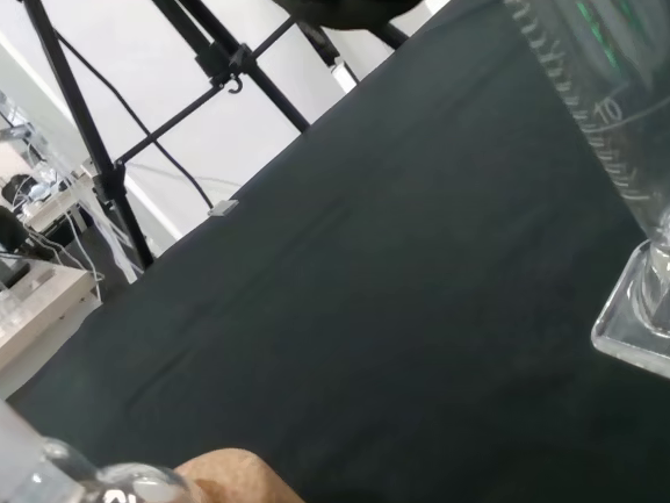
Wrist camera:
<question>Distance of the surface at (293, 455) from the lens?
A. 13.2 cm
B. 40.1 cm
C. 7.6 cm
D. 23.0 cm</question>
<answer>D</answer>
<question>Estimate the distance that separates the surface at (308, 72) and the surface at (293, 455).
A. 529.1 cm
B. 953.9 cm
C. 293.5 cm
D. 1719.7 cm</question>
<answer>C</answer>
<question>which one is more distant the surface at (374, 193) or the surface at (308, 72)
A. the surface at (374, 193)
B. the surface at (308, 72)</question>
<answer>B</answer>
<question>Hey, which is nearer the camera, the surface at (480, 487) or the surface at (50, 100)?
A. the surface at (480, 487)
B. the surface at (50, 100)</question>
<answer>A</answer>
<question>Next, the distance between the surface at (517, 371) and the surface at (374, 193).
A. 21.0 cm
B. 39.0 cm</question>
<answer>A</answer>
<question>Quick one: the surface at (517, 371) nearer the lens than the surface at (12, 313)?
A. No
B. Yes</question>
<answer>B</answer>
